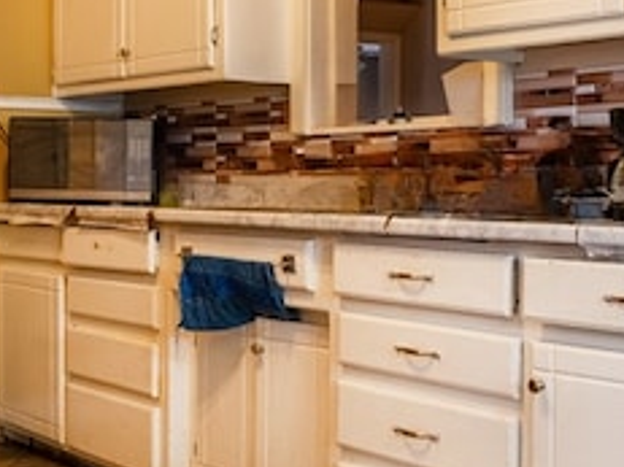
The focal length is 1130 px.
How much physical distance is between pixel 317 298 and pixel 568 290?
75cm

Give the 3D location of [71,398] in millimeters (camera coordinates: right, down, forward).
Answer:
(-803, 553, 3720)

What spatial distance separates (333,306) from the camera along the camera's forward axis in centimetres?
282

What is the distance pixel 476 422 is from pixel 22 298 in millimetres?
2041

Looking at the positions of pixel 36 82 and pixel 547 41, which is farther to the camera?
pixel 36 82

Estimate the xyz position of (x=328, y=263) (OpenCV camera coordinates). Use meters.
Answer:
(0.04, 0.07, 2.86)

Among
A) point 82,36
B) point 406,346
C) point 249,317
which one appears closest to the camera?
point 406,346

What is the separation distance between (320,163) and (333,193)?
129 mm

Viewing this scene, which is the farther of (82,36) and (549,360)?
(82,36)

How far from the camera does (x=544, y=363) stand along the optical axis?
2.36 m

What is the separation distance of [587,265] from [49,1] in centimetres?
276

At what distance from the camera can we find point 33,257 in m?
3.93

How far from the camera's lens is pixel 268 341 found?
3.07 m

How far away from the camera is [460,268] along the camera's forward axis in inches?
98.3

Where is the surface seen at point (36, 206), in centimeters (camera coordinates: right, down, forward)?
(-97, -9, 389)

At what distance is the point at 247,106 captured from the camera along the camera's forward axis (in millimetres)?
4006

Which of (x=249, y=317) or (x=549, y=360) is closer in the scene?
(x=549, y=360)

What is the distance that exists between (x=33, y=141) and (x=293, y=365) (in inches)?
59.1

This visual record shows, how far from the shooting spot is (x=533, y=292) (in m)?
2.37

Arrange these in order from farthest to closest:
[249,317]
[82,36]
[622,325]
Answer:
1. [82,36]
2. [249,317]
3. [622,325]

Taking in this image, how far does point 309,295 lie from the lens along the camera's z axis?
2899 millimetres

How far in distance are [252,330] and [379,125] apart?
2.61 ft

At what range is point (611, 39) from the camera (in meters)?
2.74
